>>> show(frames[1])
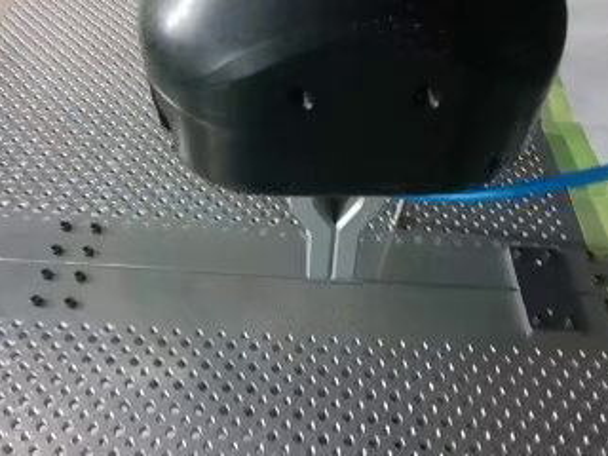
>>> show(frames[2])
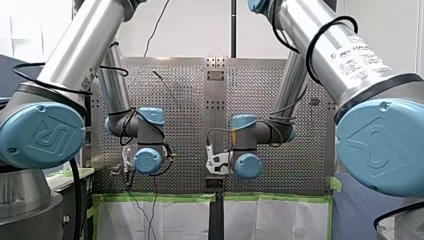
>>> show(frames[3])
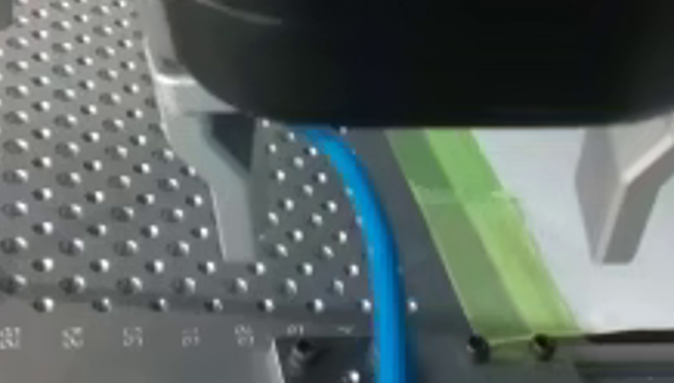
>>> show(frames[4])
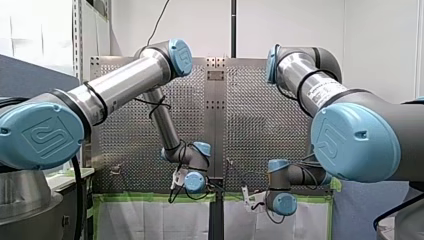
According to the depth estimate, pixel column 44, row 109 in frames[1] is 69.3 cm from the camera.
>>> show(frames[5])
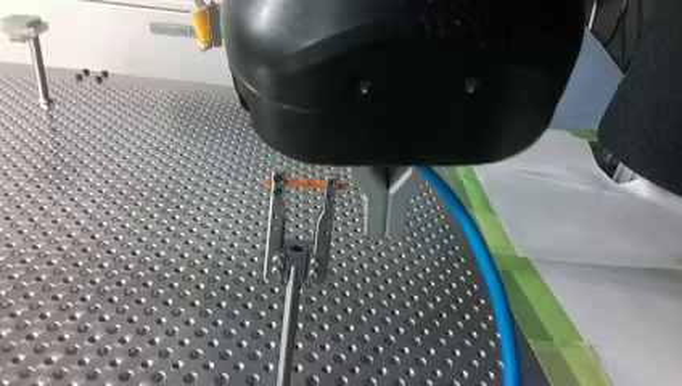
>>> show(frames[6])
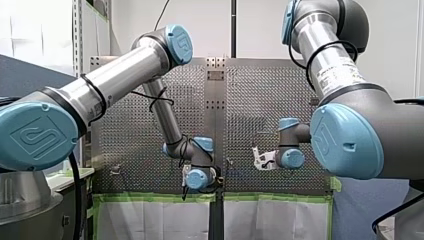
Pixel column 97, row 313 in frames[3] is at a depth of 33.3 cm.
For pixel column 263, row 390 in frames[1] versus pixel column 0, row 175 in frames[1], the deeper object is pixel column 0, row 175 in frames[1].
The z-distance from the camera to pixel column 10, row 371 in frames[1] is 46.9 cm.
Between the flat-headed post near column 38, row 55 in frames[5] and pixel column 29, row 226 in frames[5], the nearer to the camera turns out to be pixel column 29, row 226 in frames[5].
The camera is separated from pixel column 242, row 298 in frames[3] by 35.8 cm.
